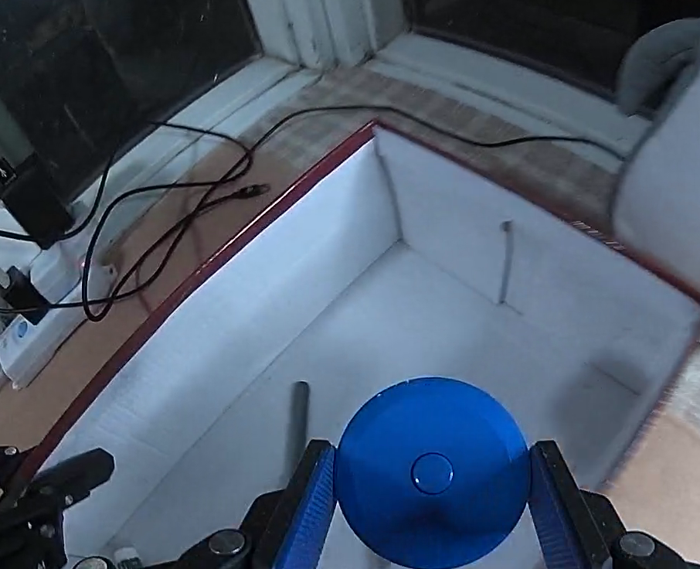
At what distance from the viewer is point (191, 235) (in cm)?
37.9

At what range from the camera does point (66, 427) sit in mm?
187

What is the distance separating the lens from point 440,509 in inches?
3.94

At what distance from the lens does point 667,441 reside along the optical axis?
210mm

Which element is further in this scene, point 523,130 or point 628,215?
point 523,130

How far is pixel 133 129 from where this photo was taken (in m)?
0.428

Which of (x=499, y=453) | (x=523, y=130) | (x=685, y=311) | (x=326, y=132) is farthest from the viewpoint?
(x=326, y=132)

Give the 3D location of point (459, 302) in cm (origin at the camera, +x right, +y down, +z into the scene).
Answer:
(6.6, 1.1, 28.6)

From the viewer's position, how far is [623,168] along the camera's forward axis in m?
0.246

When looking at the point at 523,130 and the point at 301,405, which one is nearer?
the point at 301,405

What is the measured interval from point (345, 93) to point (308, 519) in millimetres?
434

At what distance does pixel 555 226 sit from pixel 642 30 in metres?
0.226

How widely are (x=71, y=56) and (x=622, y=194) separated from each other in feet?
1.464

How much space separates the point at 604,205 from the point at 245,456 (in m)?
0.295

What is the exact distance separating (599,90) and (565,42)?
0.051 m

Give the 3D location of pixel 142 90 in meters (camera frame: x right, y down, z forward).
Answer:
(-0.209, -0.190, 0.411)

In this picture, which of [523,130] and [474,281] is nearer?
[474,281]

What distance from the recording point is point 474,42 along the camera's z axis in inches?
16.30

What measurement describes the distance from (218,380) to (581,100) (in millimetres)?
352

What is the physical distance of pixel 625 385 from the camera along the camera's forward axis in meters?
0.230

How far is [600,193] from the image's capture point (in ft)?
1.029

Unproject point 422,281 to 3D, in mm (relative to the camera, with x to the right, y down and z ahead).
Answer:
(45, -2, 300)

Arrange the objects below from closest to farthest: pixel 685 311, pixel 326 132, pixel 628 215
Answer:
pixel 685 311 → pixel 628 215 → pixel 326 132
